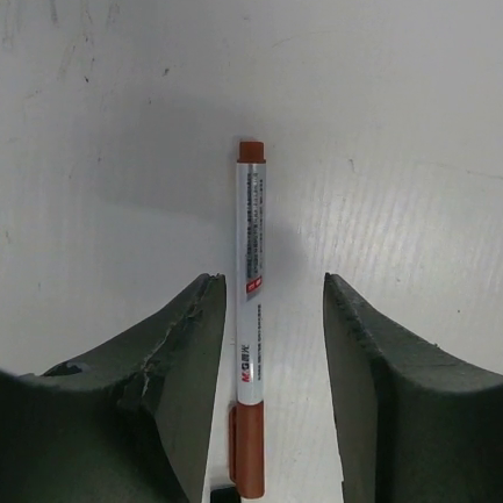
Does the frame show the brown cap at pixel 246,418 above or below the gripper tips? below
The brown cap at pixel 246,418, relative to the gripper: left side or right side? left
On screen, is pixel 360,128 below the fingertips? no
